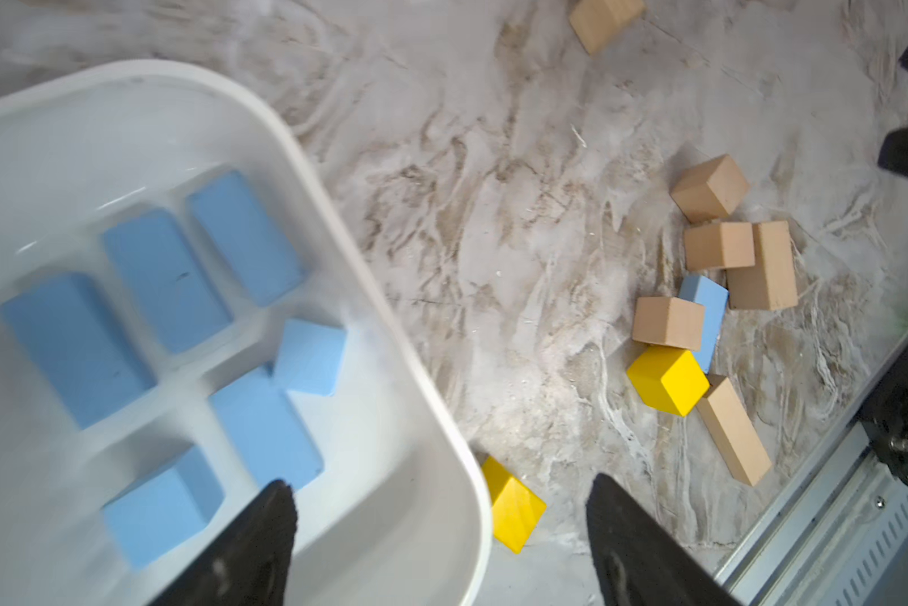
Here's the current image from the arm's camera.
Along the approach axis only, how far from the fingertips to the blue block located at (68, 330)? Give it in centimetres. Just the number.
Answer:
8
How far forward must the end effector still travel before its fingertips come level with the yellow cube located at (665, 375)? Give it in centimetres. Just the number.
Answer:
13
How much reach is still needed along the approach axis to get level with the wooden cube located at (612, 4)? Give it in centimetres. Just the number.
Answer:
23
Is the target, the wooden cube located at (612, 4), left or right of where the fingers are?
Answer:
right
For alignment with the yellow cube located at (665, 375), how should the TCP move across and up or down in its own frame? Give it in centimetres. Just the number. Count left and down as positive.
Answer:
-14, 7
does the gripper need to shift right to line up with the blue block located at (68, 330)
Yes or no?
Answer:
No
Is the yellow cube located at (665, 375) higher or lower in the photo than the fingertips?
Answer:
Higher
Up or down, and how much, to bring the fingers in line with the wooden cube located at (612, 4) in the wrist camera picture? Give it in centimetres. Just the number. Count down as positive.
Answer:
-12
